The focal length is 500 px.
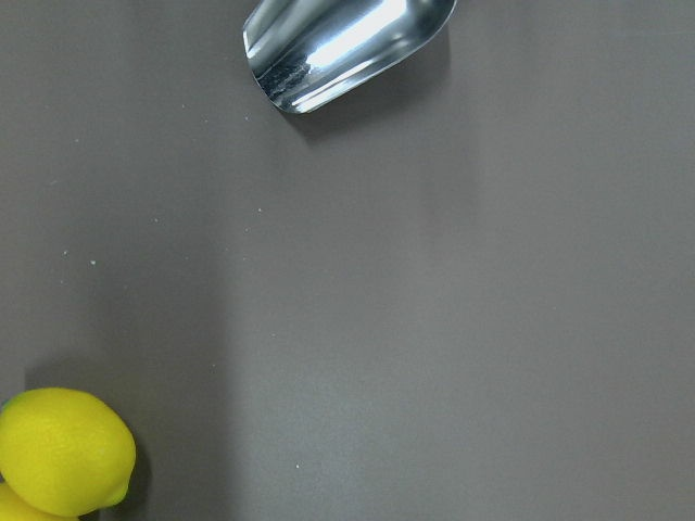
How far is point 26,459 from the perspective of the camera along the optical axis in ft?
0.94

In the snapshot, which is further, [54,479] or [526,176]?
[526,176]

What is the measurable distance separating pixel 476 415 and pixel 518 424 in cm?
3.2

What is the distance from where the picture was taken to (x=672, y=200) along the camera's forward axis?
35.6 cm

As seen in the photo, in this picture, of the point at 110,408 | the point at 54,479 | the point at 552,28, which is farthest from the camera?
the point at 552,28

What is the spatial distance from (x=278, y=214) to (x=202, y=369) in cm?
12.0

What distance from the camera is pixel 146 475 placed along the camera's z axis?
1.144 feet

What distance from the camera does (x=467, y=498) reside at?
359 mm

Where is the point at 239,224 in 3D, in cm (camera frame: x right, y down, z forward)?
(-7.5, -2.4, 34.5)

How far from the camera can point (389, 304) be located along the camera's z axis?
0.35m

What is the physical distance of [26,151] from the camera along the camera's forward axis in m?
0.34

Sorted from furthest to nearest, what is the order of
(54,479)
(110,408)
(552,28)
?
(552,28) → (110,408) → (54,479)

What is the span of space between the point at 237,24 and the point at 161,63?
0.06m

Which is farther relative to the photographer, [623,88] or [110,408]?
[623,88]

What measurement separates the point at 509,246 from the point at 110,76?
0.975 ft

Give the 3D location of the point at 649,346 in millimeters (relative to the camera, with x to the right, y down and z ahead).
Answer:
(216, 63, 360)

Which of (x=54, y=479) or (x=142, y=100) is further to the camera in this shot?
(x=142, y=100)

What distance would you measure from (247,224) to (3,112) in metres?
0.18

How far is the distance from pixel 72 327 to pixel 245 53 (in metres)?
0.22

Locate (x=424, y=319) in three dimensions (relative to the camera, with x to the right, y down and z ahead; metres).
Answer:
(0.053, 0.043, 0.352)

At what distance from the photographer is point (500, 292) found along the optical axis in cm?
35.4

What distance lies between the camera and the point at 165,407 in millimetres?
348

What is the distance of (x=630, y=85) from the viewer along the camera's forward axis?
0.35 meters
